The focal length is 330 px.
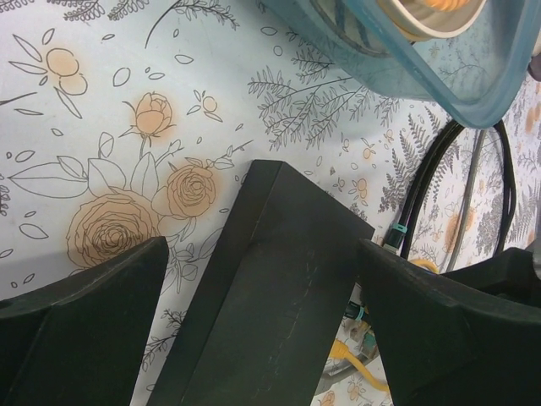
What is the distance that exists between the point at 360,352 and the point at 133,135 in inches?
9.96

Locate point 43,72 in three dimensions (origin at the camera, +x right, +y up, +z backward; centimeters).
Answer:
(-8.1, 4.9, -12.1)

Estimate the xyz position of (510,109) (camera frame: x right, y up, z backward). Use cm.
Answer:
(33.3, 13.0, -44.2)

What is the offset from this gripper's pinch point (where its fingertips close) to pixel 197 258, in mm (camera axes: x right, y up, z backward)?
(-33, -9, -22)

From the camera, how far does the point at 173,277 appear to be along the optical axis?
6.49 inches

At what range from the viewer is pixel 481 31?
1.138 feet

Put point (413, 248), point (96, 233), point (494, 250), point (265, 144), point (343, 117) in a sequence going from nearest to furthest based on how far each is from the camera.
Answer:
point (96, 233)
point (265, 144)
point (343, 117)
point (413, 248)
point (494, 250)

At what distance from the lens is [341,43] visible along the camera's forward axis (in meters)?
0.170

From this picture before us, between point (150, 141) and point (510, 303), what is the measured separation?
0.463 ft

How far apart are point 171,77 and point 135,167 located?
44mm

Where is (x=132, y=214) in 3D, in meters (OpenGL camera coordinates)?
(-0.059, -0.004, -0.148)

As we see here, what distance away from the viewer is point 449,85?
32.0 cm

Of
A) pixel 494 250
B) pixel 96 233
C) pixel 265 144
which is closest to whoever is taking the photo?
pixel 96 233

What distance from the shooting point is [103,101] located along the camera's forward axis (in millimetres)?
134

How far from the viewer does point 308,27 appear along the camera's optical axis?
169mm

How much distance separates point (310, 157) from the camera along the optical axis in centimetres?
21.4

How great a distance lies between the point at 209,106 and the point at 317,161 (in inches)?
3.34

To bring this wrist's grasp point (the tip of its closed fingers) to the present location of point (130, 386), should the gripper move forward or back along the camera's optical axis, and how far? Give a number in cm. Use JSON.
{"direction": "back", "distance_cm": 3.8}

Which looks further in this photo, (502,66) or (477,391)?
(502,66)

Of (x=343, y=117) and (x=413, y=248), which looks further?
(x=413, y=248)

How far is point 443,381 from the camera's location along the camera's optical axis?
0.078m

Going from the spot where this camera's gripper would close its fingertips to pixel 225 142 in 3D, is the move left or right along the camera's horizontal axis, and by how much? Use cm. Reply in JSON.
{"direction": "left", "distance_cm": 1.9}

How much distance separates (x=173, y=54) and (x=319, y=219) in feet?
0.366

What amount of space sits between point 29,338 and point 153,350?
0.365ft

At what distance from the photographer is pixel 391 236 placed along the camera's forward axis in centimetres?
27.9

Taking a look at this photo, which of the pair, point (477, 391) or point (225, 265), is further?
point (225, 265)

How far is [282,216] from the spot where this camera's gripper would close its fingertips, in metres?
0.025
